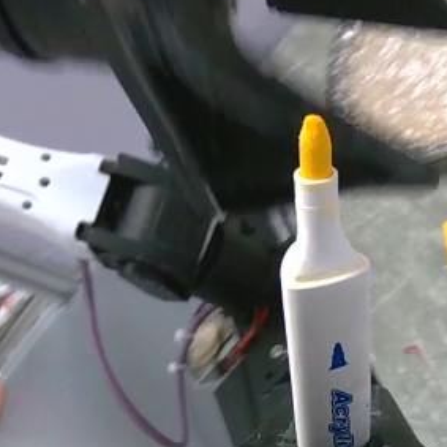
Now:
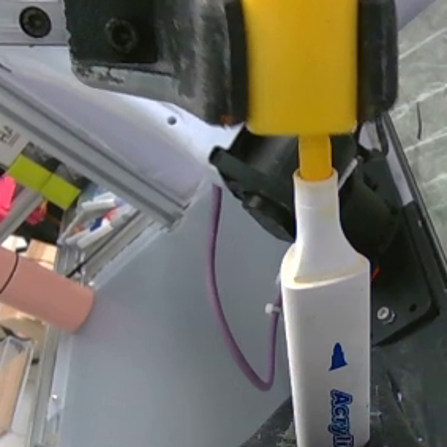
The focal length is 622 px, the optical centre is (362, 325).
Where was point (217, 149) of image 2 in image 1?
[82, 224]
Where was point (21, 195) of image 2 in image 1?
out of view
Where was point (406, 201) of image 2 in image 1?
[284, 238]
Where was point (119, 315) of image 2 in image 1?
[30, 402]
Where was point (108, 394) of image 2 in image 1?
out of view
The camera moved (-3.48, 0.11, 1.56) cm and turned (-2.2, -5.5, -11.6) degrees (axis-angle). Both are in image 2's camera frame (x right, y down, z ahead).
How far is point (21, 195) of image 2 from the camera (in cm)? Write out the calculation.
Same point in image 1: out of view, so can't triangulate
Depth by eye: about 120.4 cm
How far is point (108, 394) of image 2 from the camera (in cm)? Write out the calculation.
Same point in image 1: out of view, so can't triangulate
Depth by eye: about 69.1 cm
